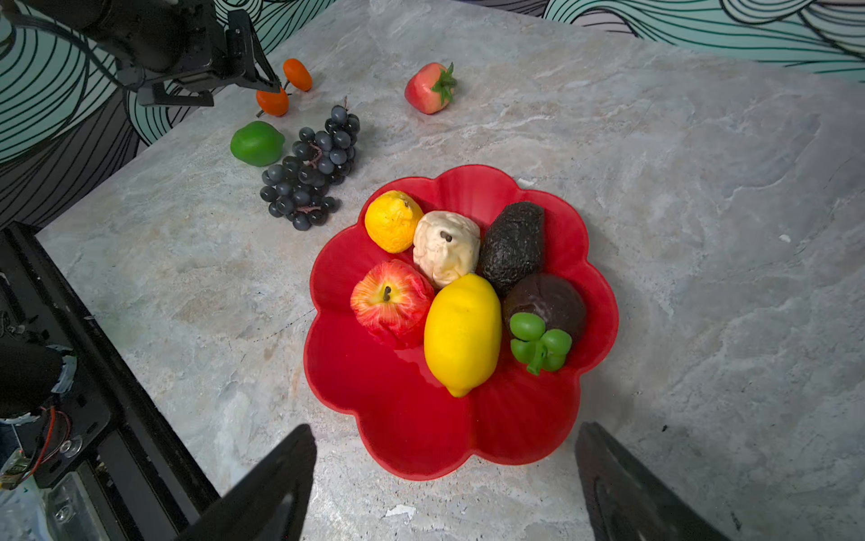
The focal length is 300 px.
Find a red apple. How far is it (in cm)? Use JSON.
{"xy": [392, 297], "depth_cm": 24.3}
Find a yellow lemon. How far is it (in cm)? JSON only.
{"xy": [464, 318], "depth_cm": 22.8}
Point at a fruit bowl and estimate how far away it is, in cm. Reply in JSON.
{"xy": [421, 429], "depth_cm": 23.0}
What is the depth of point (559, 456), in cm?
23.5
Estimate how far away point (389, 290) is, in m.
0.233
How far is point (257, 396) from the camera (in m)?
0.286
